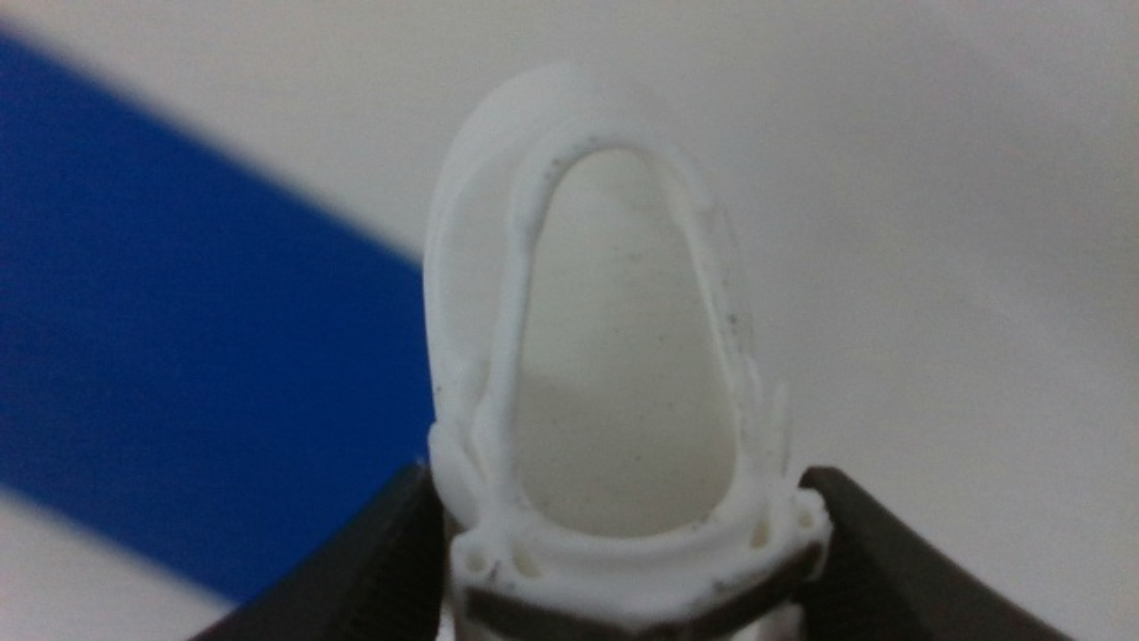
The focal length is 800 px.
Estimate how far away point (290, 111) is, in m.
0.199
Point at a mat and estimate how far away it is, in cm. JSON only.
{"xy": [178, 357], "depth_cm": 19.9}
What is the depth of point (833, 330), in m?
0.226
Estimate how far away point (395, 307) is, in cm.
20.7
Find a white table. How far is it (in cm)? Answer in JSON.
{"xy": [963, 212], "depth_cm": 23.0}
